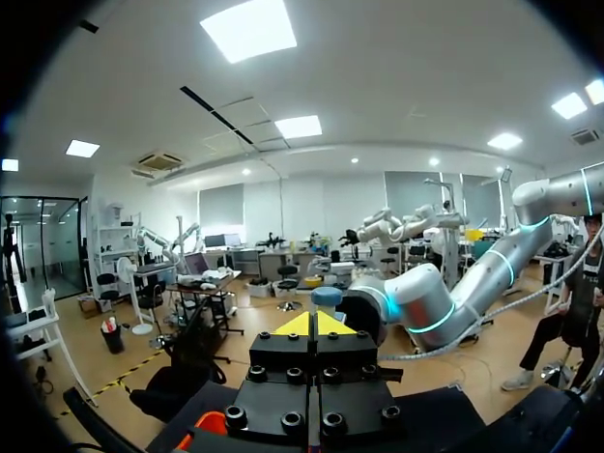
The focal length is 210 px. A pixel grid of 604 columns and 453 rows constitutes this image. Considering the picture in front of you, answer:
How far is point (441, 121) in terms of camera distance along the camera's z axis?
6.933ft

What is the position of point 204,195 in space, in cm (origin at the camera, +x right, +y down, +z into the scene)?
(-283.8, -92.0, 545.2)

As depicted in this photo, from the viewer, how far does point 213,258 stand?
5046mm

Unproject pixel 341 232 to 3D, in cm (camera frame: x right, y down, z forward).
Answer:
(93.0, 13.5, 476.2)

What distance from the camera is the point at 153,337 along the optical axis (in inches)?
67.59

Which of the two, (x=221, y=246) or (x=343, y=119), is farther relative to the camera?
(x=221, y=246)

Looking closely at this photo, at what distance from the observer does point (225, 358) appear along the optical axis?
1498 mm

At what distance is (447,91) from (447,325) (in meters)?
2.44

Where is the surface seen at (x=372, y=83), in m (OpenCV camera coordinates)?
(0.697, -1.485, 1.640)

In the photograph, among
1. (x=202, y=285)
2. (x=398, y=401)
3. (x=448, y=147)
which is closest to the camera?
(x=398, y=401)

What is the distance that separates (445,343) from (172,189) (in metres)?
6.27

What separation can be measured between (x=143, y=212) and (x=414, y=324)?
5489mm

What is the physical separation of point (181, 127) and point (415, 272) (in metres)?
2.98

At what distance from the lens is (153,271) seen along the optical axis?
2236mm

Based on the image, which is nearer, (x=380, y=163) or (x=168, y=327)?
(x=168, y=327)

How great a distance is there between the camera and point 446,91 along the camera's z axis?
144.1cm

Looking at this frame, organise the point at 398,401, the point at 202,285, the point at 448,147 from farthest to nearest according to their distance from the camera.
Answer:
the point at 448,147
the point at 202,285
the point at 398,401

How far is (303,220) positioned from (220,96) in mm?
3560

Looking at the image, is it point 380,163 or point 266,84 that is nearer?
point 266,84

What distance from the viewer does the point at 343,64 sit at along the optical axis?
4.551 feet

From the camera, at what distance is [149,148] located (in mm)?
2446

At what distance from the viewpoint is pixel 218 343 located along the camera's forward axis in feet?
5.92

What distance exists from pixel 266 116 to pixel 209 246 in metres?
4.14
